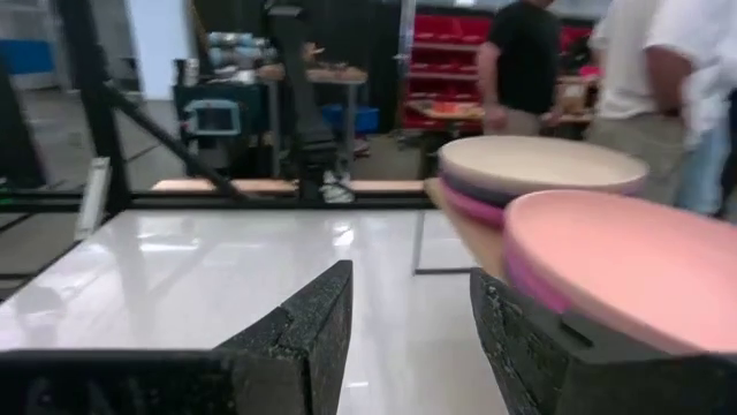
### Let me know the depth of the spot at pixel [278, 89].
2.50 m.

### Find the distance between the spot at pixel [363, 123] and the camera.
3.66 m.

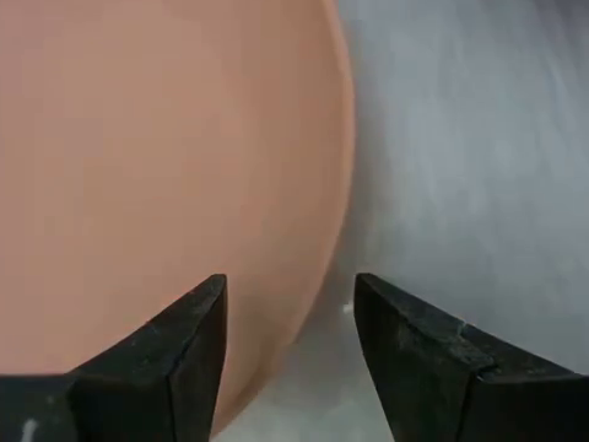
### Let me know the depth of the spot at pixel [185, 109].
0.14 m.

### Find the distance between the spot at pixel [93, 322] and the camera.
0.14 m.

